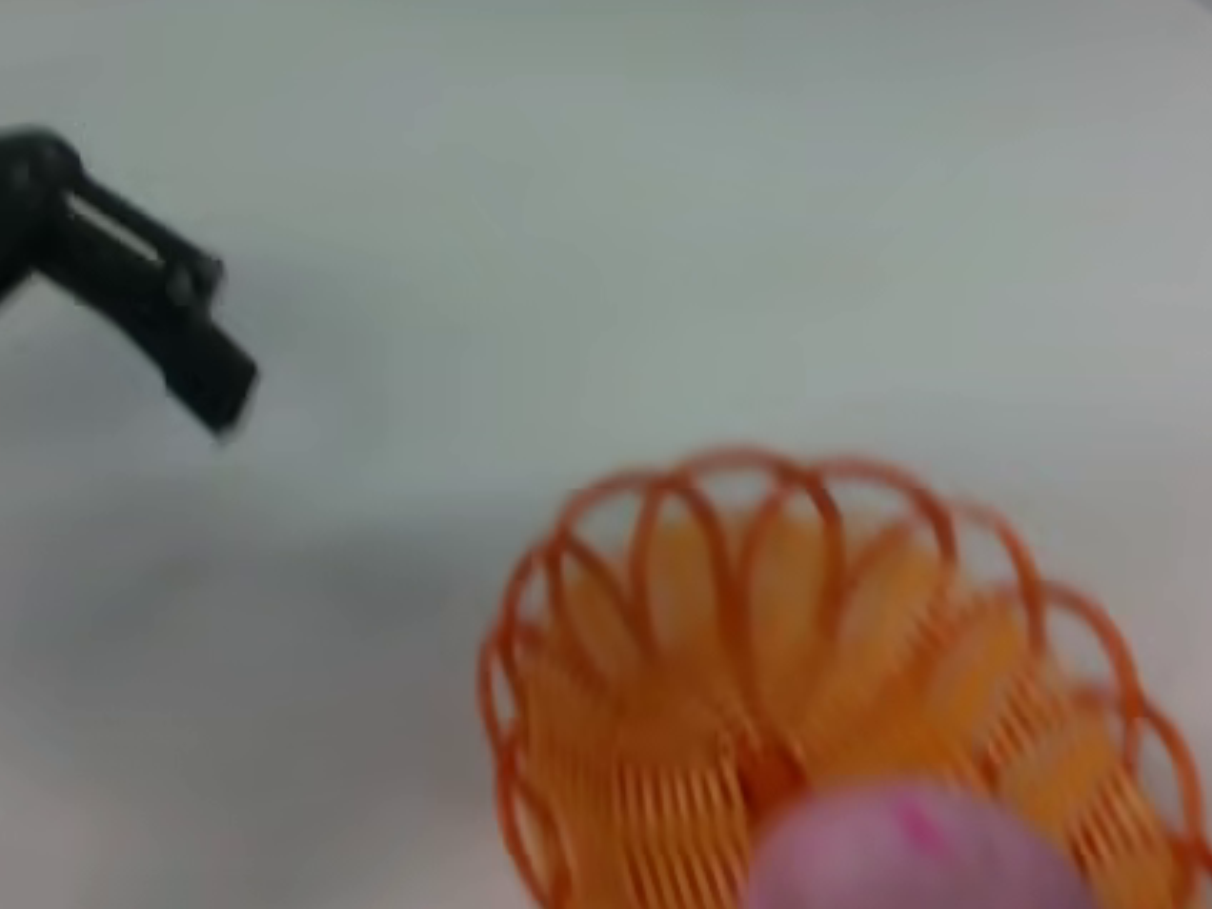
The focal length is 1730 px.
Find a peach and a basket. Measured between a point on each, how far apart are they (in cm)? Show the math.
Peach: at (913, 864), depth ≈ 28.3 cm
Basket: at (667, 721), depth ≈ 37.4 cm
Gap across the image ≈ 2.9 cm
Depth gap = 37.4 − 28.3 = 9.1 cm
Distance = √(gap across the image² + depth gap²) = √(2.9² + 9.1²) = 9.6 cm
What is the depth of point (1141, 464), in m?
0.44
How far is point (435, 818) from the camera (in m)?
0.37
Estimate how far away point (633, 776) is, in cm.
36.2
